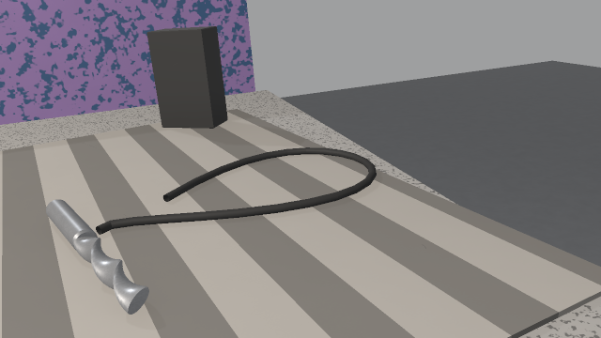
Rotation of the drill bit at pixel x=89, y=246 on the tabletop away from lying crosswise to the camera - 53 degrees
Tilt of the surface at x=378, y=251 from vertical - 90 degrees
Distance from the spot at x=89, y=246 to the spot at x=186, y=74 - 25.8 cm
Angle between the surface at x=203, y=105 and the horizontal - 90 degrees
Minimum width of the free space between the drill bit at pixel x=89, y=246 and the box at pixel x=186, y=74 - 19.6 cm
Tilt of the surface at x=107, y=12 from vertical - 0 degrees
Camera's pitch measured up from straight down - 71 degrees
